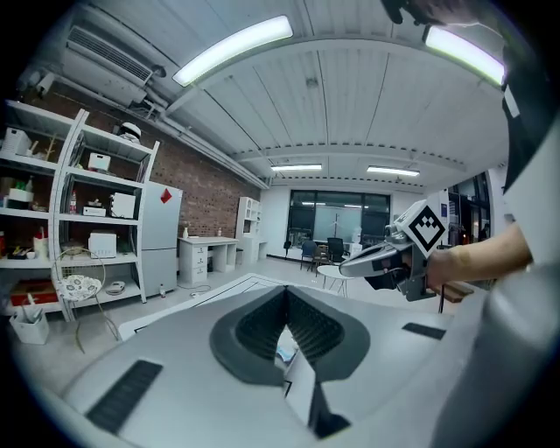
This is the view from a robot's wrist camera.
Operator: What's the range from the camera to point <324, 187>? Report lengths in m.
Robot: 4.4m
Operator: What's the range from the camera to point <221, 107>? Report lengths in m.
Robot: 1.6m
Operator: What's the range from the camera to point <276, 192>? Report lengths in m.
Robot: 4.7m
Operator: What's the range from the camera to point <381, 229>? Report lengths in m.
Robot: 3.9m
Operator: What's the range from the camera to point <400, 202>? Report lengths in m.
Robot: 3.5m
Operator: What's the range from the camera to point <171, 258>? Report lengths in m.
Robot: 1.5m
